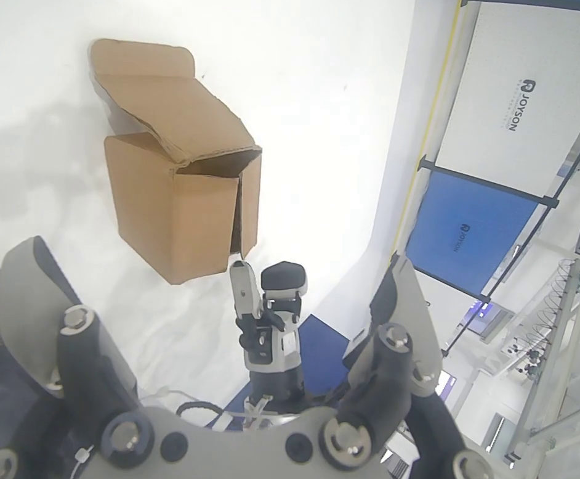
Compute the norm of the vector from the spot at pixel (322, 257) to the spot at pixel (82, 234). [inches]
18.2 inches
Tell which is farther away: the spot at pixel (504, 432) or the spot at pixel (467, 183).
the spot at pixel (504, 432)
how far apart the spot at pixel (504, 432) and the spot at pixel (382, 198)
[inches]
198.3 inches
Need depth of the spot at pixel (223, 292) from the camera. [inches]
15.2 inches
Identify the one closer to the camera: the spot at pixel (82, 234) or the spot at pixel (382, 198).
the spot at pixel (82, 234)
